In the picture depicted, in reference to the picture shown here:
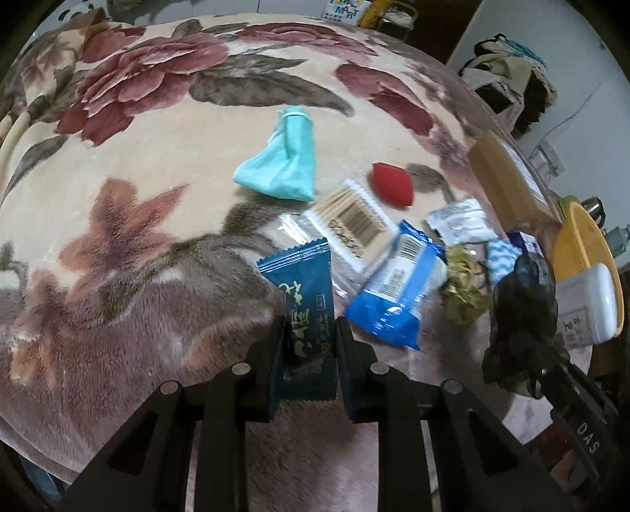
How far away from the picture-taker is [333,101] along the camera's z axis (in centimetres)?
30.0

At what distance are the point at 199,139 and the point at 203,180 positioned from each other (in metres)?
0.08

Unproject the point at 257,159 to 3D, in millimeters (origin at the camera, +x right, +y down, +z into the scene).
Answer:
(-50, -90, 194)

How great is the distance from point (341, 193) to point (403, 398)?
0.592 feet

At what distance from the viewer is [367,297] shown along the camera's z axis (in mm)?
186

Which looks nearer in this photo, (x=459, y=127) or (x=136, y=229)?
(x=136, y=229)

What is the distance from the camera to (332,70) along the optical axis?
1.209ft

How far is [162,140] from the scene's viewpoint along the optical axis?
24.7 cm

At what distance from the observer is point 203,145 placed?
24.8 cm

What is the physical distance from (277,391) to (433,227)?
0.23 m

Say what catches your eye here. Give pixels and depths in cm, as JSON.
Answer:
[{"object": "gold wrapper", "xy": [465, 287], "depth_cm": 19.4}, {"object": "teal face mask", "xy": [285, 166], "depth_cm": 18.6}, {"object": "blue wipes packet", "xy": [398, 291], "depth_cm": 17.9}, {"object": "floral blanket", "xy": [117, 220], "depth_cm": 18.4}, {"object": "red makeup sponge", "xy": [391, 182], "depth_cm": 23.3}, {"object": "dark blue sachet", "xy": [305, 299], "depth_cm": 10.6}]

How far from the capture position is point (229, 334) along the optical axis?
170 mm

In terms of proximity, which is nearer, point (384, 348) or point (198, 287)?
point (198, 287)

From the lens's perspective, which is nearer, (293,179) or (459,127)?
(293,179)

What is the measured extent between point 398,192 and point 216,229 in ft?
0.60

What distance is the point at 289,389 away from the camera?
10.4cm

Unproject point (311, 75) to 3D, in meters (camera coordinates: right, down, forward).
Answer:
(-0.006, -0.338, 0.343)

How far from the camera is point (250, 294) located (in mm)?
183
